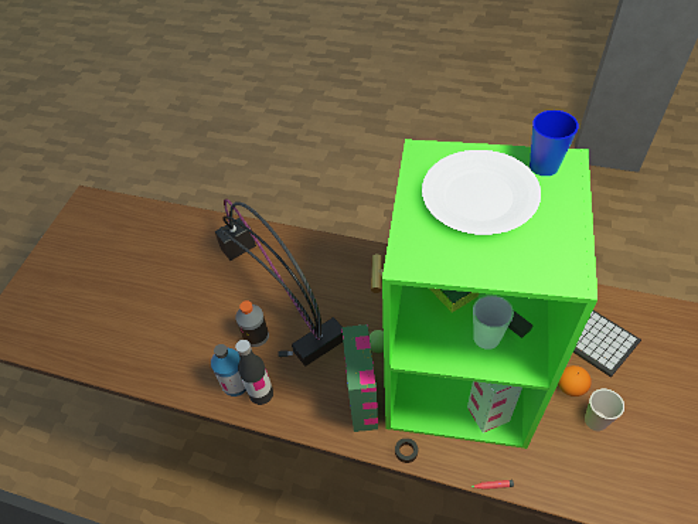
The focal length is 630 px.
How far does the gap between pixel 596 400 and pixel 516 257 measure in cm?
59.3

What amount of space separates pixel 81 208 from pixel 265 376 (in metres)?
0.920

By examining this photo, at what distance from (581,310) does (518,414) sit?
533mm

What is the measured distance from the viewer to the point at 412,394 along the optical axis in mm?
1469

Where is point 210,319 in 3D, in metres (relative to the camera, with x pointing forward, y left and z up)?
(1.645, 0.368, -0.152)

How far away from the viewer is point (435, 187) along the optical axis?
1064 mm

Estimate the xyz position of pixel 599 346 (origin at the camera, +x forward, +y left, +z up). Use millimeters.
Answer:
(1517, -597, -202)

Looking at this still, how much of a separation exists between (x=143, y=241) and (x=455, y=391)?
99.2cm

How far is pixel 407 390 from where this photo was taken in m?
1.477

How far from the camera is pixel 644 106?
8.147 ft

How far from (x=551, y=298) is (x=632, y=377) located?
0.684 metres

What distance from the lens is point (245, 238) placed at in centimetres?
173.9

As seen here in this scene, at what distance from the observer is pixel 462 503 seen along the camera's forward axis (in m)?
1.923

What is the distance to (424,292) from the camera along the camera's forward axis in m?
1.298

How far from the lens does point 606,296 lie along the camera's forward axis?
162.0cm

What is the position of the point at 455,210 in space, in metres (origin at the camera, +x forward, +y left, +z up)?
(1.041, -0.172, 0.083)

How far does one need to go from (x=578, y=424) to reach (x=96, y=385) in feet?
3.796

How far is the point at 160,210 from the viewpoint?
1.899m
